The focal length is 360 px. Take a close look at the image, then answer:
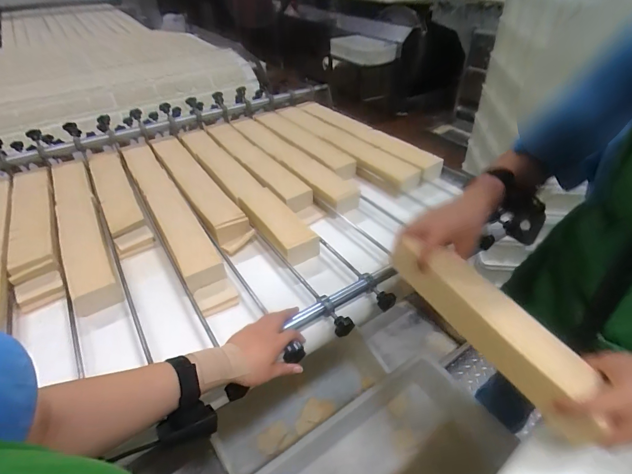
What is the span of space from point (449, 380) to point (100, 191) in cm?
107.0

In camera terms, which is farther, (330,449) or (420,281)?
(330,449)

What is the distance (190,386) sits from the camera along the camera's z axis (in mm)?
460

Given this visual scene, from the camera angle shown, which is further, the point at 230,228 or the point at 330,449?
the point at 330,449

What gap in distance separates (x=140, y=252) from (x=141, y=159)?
1.123ft

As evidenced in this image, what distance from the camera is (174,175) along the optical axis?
977 millimetres

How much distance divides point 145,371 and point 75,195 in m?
0.657

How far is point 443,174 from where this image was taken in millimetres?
1006

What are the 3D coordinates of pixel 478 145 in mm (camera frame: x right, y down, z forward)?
(758, -426, 1691)

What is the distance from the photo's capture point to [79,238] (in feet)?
2.562

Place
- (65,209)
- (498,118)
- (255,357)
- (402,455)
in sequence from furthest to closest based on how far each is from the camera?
1. (498,118)
2. (402,455)
3. (65,209)
4. (255,357)

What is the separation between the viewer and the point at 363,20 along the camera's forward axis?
2.480 m

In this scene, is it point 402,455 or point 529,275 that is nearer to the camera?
point 529,275

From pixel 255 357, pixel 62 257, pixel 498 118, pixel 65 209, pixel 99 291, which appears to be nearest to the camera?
pixel 255 357

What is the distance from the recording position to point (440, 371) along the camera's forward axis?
1.038 meters

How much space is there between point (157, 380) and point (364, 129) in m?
0.889

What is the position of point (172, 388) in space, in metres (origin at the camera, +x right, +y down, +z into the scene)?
(-0.174, 0.184, 0.440)

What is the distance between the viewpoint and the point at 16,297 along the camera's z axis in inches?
27.02

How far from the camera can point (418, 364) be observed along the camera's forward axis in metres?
1.057

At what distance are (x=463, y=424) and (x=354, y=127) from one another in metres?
0.901

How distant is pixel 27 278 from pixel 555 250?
104.1 cm

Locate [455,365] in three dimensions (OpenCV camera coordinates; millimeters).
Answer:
(591, 544, 1538)

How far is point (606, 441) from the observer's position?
1.412 ft
